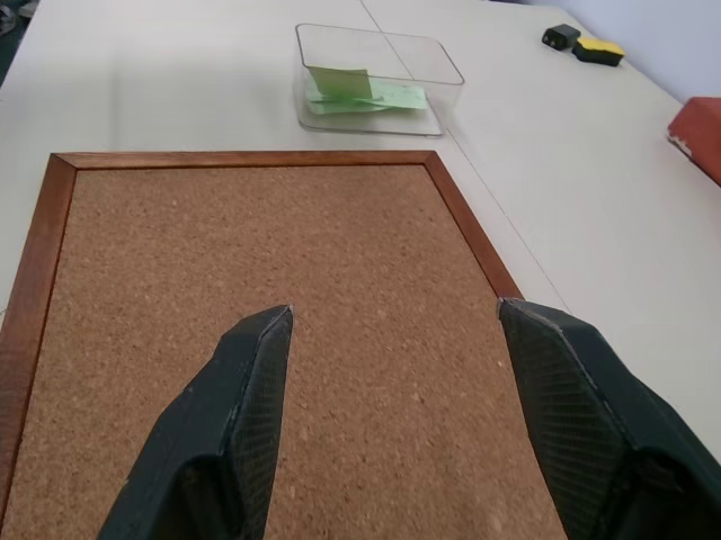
Between pixel (x=320, y=187) and pixel (x=364, y=342), which is nearer the lens?
[A] pixel (x=320, y=187) [B] pixel (x=364, y=342)

[B] pixel (x=364, y=342)

What is the true 3D distance from pixel (x=228, y=257) to pixel (x=320, y=187)?
[A] 4.9 centimetres [B] 6.9 centimetres [C] 13.5 centimetres [D] 9.6 centimetres

[D] 9.6 centimetres

I'd like the distance from the camera to pixel (x=63, y=159).
[A] 10.5 centimetres [B] 30.3 centimetres [C] 17.8 centimetres

[B] 30.3 centimetres

Range to pixel (x=228, y=257)?
[A] 43.7 centimetres [B] 70.9 centimetres [C] 26.9 centimetres

[C] 26.9 centimetres

Which is closer: pixel (x=44, y=479), pixel (x=35, y=305)?
[A] pixel (x=44, y=479) [B] pixel (x=35, y=305)

[A] pixel (x=44, y=479)

What is the depth value of pixel (x=172, y=381)?
[A] 11.8 centimetres [B] 6.6 centimetres [C] 21.2 centimetres

[C] 21.2 centimetres

